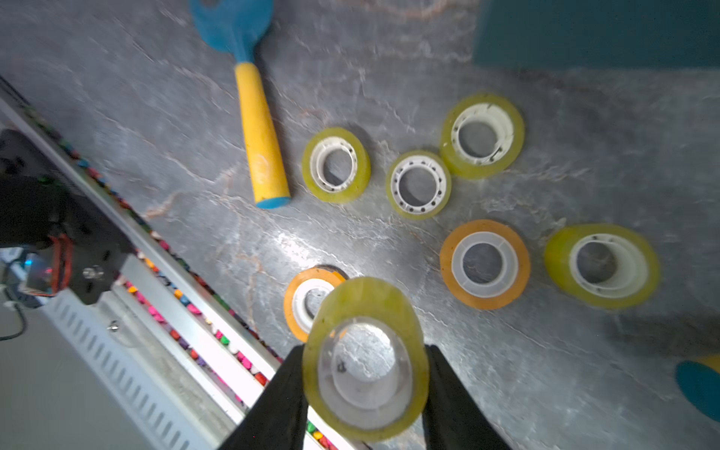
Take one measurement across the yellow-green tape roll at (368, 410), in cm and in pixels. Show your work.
True size ~ 3.9 cm
Edges: (302, 359), (427, 359)
Size in pixels = 427 - 302 = 125 px
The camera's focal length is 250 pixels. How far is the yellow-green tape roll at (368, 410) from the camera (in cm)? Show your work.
Distance = focal length * true size / size in pixels = 250 * 3.9 / 125 = 7.8 cm
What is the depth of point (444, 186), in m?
0.162
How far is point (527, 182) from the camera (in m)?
0.166
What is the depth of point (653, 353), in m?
0.151
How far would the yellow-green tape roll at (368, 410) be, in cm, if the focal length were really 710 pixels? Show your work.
Distance = focal length * true size / size in pixels = 710 * 3.9 / 125 = 22.2 cm
